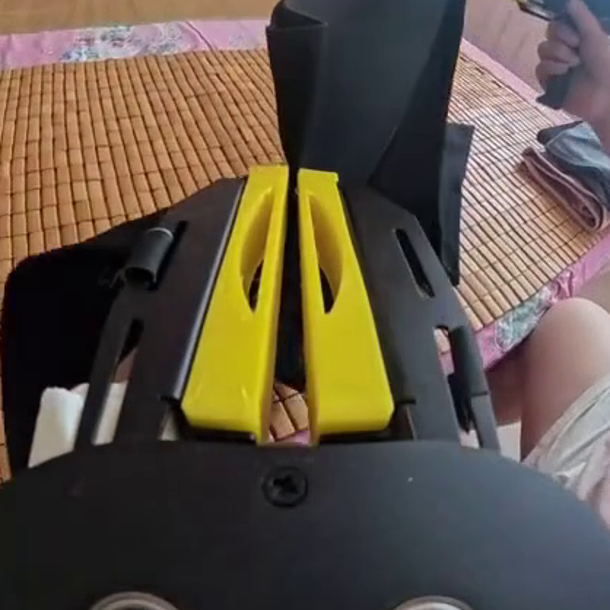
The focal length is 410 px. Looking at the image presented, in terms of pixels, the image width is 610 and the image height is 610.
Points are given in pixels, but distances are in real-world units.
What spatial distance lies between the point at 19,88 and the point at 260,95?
20.58 inches

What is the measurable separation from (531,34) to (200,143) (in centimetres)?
172.5

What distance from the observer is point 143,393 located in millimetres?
70

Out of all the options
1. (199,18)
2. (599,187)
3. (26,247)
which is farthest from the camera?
(199,18)

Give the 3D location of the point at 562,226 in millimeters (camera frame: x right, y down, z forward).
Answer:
(552, -131, 775)

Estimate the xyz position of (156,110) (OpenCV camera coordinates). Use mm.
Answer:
(-292, -359, 695)

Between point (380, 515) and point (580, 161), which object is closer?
point (380, 515)

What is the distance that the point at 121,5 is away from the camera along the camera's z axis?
893mm

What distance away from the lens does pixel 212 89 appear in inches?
30.11

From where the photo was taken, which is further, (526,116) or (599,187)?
(526,116)

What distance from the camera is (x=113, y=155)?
2.009ft

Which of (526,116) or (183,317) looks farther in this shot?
(526,116)

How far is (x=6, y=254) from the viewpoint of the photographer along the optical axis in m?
0.48

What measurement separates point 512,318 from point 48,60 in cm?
107.6

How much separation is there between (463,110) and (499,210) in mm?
374

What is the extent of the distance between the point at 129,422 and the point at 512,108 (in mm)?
1295

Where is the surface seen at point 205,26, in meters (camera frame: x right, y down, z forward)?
(-0.281, -0.732, 0.909)

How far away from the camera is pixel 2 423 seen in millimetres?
382

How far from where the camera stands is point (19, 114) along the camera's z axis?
1.975 feet

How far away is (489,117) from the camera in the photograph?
962 millimetres

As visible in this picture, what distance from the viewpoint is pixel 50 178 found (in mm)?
554

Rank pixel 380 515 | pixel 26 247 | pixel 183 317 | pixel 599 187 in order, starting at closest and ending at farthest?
pixel 380 515 < pixel 183 317 < pixel 26 247 < pixel 599 187

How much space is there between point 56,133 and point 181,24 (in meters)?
0.55
